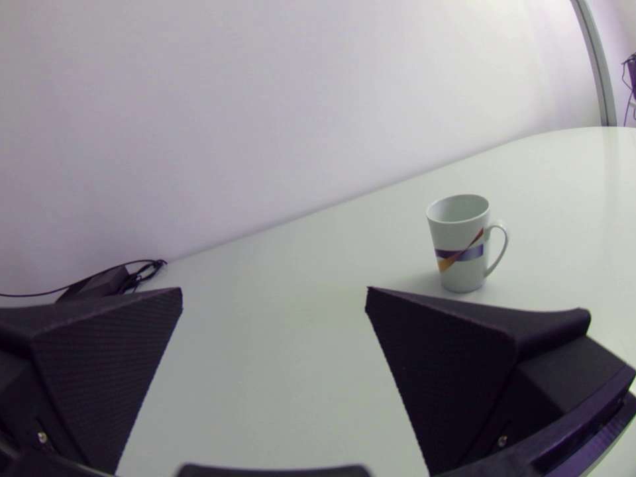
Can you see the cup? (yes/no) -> yes
